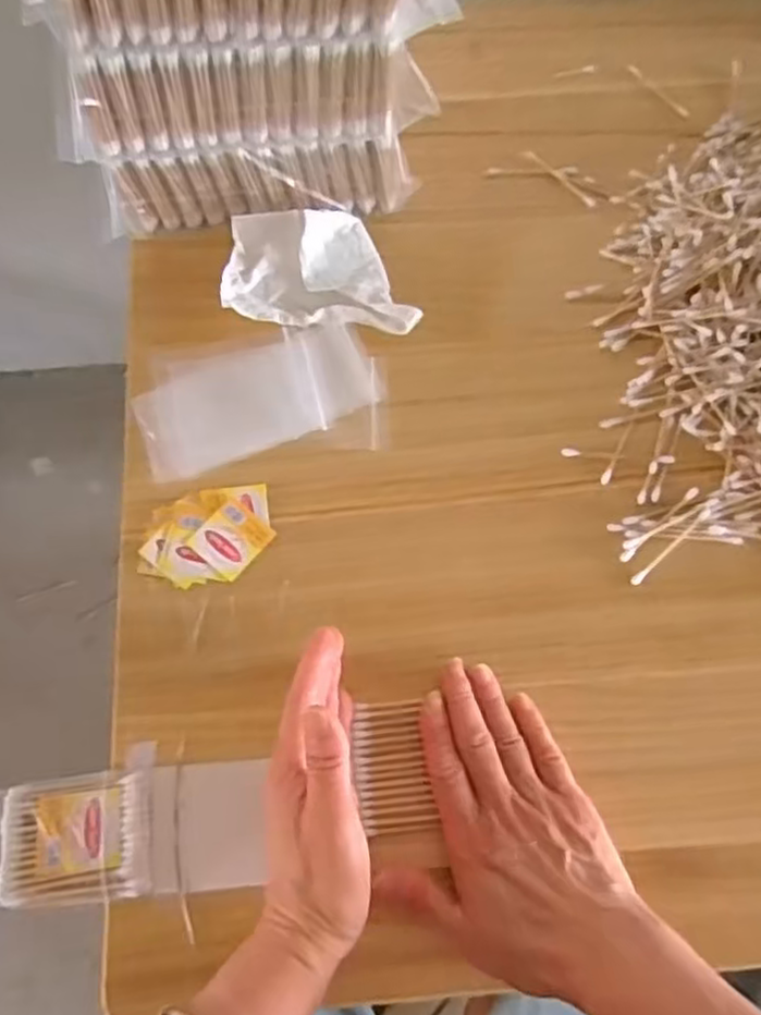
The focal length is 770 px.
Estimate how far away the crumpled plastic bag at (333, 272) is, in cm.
58.8
